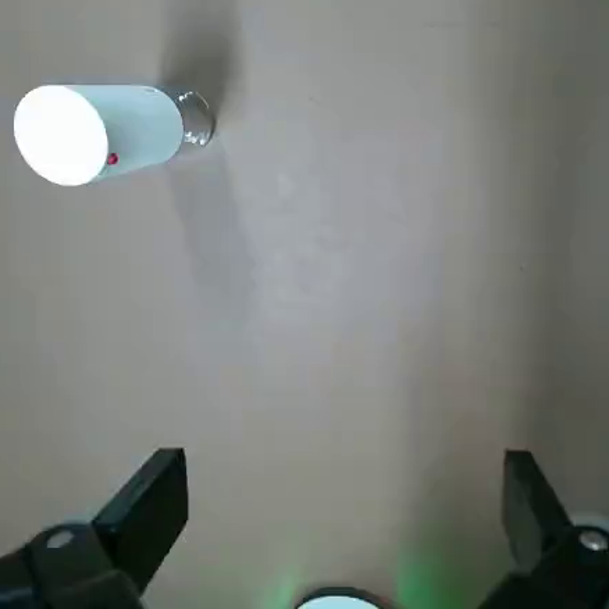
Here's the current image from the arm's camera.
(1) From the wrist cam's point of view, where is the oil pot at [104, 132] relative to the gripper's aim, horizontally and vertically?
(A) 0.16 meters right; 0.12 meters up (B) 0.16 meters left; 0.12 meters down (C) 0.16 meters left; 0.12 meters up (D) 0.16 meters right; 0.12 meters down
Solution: C
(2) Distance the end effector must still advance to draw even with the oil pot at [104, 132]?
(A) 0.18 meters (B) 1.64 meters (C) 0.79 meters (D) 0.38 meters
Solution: A
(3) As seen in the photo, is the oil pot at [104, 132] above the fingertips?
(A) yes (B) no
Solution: A
